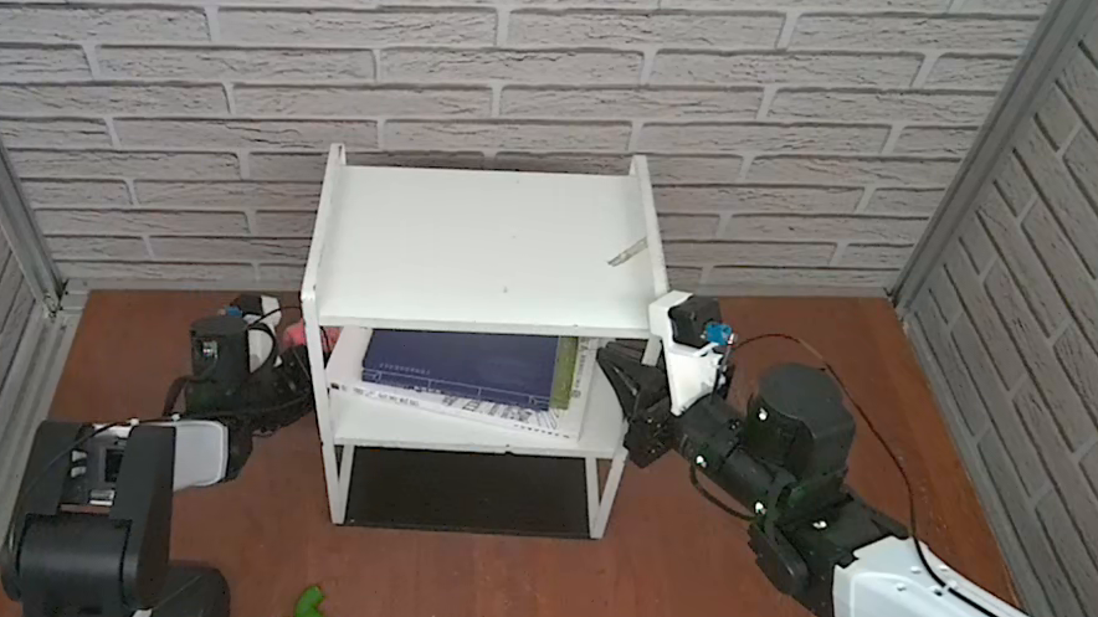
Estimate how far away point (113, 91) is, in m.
1.035
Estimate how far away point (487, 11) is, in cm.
96.0
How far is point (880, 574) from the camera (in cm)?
57.9
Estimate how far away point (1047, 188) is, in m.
0.995
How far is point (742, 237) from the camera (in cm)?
120.4
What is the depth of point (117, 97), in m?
1.041
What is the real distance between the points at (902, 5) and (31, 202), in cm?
104.6
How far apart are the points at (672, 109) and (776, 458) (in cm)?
55.9
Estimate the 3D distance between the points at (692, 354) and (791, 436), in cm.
9.5
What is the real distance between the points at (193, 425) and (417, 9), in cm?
50.8
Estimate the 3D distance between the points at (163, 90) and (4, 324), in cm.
38.0
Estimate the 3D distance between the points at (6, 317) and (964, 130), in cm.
120.8
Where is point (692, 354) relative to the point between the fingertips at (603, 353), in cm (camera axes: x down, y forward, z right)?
0.4, -12.7, 4.3
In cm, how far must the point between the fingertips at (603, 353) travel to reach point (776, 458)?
20.2
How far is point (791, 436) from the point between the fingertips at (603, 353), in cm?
21.3
